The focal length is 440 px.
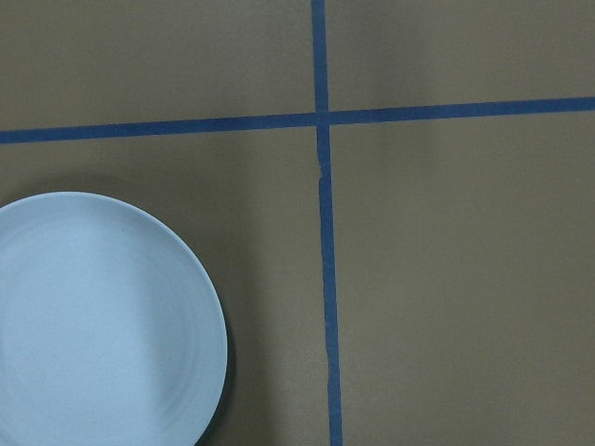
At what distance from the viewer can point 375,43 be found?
1.105 feet

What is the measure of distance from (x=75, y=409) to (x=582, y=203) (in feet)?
1.410

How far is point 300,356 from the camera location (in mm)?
354

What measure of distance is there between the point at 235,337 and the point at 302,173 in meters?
0.141

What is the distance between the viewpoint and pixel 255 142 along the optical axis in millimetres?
344

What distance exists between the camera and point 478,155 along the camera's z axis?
34.0 centimetres

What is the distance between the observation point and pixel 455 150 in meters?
0.340

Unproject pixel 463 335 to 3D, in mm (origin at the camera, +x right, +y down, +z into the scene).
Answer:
(130, 88, 349)

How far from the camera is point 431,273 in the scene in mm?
347

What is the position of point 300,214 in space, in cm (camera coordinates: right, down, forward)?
(0.3, -0.7, 34.7)

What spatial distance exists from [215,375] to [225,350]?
0.082 ft

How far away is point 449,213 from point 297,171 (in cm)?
12.2

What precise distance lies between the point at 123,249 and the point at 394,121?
23.2cm

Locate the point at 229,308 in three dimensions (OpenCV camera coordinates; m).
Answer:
(-0.054, 0.068, 0.355)

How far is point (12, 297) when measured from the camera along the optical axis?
1.154ft

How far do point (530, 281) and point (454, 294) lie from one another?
0.194 ft

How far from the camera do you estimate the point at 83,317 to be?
35.5 cm

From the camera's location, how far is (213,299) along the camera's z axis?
332 mm
